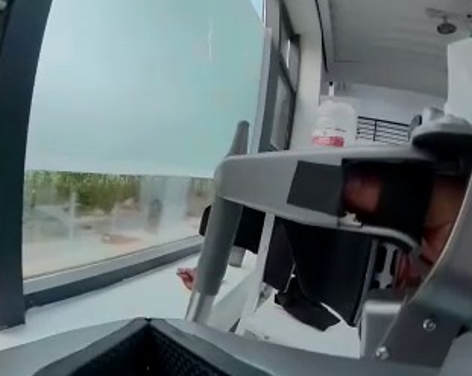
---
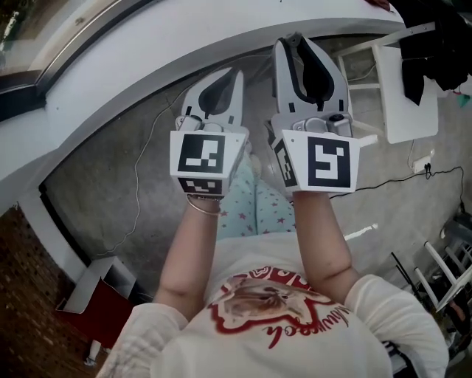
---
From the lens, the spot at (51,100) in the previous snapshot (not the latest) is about 16.0 inches away.
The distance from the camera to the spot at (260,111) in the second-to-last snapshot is 66.7 inches.
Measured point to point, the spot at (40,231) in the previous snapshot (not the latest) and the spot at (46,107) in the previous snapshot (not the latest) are 12.7 inches apart.
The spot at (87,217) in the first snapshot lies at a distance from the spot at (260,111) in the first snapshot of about 56.2 inches.
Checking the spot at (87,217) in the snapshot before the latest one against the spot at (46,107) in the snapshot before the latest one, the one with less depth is the spot at (46,107) in the snapshot before the latest one.
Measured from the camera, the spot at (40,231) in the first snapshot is 17.1 inches away.
